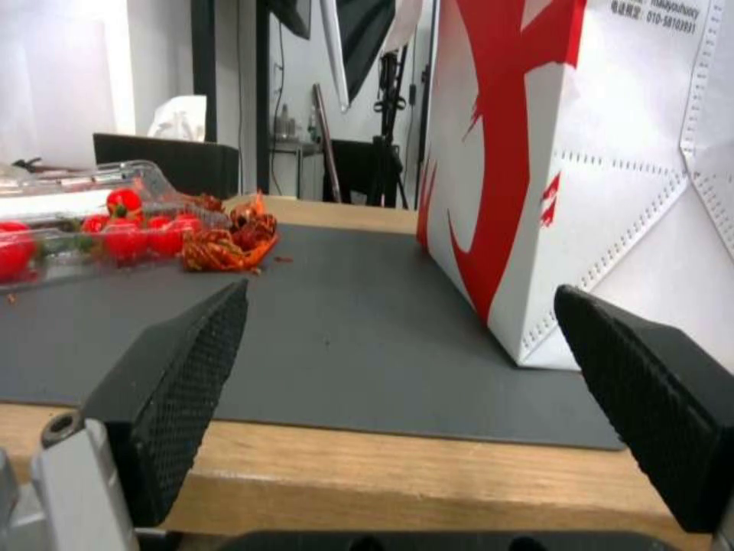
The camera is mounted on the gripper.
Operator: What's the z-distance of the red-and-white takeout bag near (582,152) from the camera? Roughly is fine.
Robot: 201 mm
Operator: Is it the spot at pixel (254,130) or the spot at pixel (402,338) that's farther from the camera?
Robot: The spot at pixel (254,130)
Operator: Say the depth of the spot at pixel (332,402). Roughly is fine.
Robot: 179 mm
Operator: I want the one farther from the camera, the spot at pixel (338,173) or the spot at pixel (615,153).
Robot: The spot at pixel (338,173)
